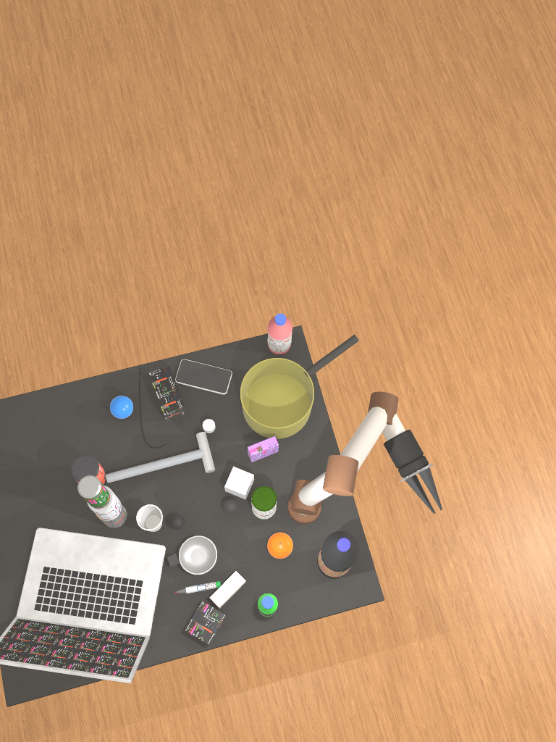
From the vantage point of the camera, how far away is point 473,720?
115.28 inches

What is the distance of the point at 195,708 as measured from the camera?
2928 millimetres

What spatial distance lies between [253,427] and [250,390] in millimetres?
117

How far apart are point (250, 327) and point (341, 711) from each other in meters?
1.444

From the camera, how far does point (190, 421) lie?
241.1 centimetres

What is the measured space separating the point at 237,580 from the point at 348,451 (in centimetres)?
53.7

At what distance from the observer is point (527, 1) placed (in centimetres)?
396.7

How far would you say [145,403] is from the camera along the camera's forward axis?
242.7cm

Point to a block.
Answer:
[227,589]

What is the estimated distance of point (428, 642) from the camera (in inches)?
118.56

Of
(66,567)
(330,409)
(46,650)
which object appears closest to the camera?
(46,650)

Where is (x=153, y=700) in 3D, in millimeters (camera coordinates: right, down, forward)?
(-424, 1118, 2934)

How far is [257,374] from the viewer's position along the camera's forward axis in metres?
2.416

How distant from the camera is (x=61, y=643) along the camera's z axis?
6.947ft

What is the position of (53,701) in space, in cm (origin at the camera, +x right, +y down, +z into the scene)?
(-76.2, 112.1, 292.8)

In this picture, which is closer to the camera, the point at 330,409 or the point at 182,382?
the point at 182,382

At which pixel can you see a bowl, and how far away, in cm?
[198,555], 228.3 cm

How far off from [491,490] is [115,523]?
1.540 m

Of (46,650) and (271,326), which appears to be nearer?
(46,650)
